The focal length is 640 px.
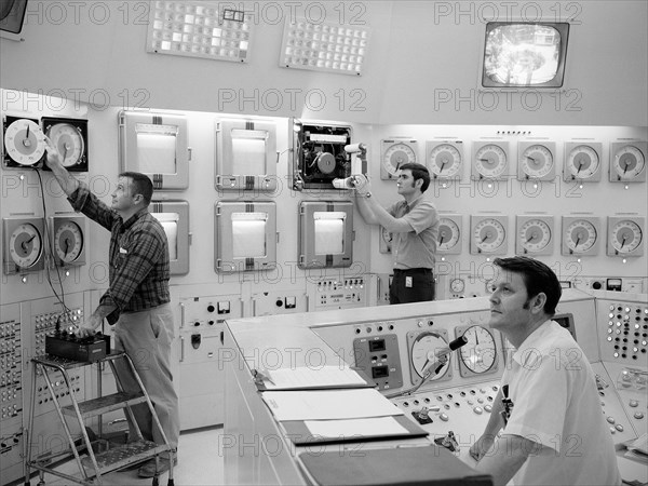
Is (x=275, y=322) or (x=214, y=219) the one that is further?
(x=214, y=219)

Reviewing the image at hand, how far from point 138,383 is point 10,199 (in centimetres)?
122

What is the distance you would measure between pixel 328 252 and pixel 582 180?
199cm

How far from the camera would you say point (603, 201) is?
4.88 meters

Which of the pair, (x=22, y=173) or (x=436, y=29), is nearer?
(x=22, y=173)

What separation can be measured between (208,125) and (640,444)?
3.09 m

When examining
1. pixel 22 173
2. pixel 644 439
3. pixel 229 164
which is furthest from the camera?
pixel 229 164

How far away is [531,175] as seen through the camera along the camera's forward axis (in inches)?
189

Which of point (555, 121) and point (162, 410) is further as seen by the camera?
point (555, 121)

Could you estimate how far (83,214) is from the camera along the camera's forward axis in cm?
380

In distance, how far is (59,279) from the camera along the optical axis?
3.70 metres

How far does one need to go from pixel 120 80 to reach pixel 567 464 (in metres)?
3.21

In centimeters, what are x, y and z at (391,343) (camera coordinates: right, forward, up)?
(27, 259, -41)

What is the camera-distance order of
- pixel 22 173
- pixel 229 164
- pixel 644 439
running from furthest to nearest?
pixel 229 164 → pixel 22 173 → pixel 644 439

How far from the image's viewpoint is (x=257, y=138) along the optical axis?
4383 millimetres

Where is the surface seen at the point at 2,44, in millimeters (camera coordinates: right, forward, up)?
(-1654, 3299, 1020)

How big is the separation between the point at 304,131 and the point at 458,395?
241 cm

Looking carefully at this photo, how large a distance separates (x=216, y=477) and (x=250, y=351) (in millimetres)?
1867

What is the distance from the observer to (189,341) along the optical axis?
429 cm

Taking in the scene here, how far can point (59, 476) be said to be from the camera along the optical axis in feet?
10.7

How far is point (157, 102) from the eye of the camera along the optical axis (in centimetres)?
399

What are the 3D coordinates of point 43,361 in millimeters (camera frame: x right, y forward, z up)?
(-1424, 3256, -601)

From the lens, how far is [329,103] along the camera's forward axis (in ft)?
14.8
